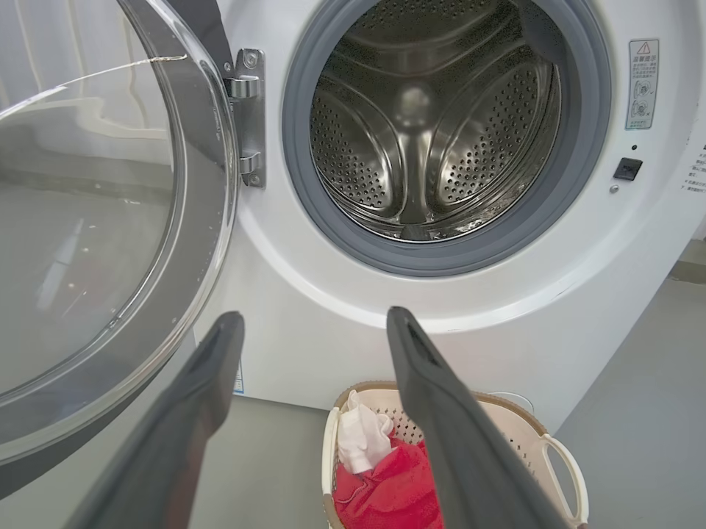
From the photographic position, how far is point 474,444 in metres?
0.063

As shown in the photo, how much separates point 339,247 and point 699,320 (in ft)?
3.621

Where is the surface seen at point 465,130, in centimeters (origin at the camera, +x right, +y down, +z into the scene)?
(19.6, -23.4, 63.4)

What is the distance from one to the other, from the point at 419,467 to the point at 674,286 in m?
1.166

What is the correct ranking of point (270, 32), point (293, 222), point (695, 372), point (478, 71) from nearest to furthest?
point (270, 32) → point (293, 222) → point (478, 71) → point (695, 372)

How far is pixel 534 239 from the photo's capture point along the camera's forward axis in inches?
16.70

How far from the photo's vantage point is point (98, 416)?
0.619 ft

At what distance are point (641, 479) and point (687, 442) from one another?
0.153 meters

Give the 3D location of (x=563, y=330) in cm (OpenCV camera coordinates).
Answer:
(26.0, 8.2, 46.1)

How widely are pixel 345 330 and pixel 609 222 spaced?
12.96 inches

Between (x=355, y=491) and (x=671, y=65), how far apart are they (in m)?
0.525

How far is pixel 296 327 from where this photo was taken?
495 millimetres

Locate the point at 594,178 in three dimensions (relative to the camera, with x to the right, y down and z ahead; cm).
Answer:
(24.7, -8.9, 37.8)

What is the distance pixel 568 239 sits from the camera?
1.363ft

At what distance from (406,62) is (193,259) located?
1.623 feet

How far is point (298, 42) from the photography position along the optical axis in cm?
32.5

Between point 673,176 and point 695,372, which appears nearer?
point 673,176

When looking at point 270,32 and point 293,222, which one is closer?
point 270,32

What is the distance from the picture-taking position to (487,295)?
46.3 cm

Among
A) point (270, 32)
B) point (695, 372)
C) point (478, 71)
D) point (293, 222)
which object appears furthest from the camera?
point (695, 372)

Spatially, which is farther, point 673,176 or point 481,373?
point 481,373

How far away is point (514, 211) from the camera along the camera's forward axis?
435 millimetres

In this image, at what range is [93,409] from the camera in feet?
0.622
